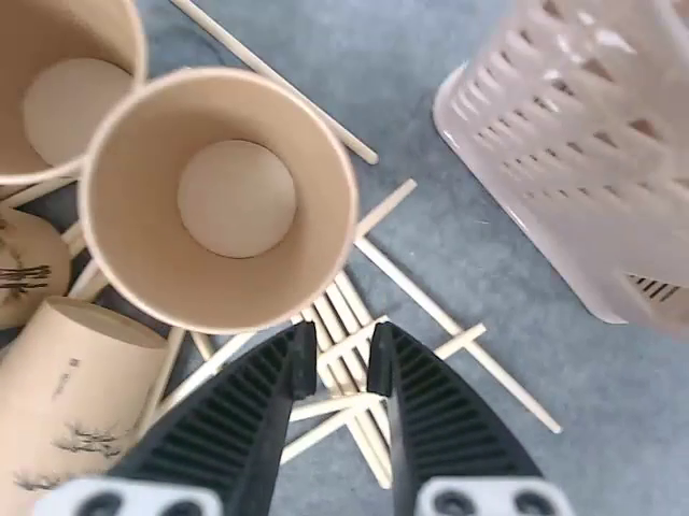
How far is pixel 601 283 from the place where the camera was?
20.7 cm

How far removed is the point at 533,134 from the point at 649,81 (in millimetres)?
64

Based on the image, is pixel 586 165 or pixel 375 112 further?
pixel 375 112

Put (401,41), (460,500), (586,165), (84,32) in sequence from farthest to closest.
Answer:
(401,41) > (84,32) > (586,165) > (460,500)

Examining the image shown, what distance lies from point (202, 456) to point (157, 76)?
0.650 ft

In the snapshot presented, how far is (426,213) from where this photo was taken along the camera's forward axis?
0.234 metres

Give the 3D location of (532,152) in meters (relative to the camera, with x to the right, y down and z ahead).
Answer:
(0.059, -0.036, 0.162)

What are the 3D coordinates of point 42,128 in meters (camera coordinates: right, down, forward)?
(-0.146, -0.061, 0.227)

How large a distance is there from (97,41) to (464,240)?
183 mm

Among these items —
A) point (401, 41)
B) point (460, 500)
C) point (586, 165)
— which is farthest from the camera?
point (401, 41)

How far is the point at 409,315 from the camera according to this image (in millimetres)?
238

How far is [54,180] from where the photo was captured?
23.1 cm

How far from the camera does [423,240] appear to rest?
0.235 m

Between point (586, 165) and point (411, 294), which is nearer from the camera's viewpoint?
point (586, 165)

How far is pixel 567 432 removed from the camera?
24.4 centimetres

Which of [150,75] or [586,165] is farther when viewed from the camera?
[150,75]

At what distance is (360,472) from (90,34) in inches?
9.12

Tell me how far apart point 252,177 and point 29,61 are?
105 millimetres

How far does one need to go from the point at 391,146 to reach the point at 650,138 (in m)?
0.140

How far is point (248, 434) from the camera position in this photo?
0.091 metres

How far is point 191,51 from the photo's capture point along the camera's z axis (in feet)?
0.743

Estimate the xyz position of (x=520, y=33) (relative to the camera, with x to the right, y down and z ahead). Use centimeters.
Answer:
(3.9, -5.4, 11.7)

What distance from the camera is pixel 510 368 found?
0.241 meters
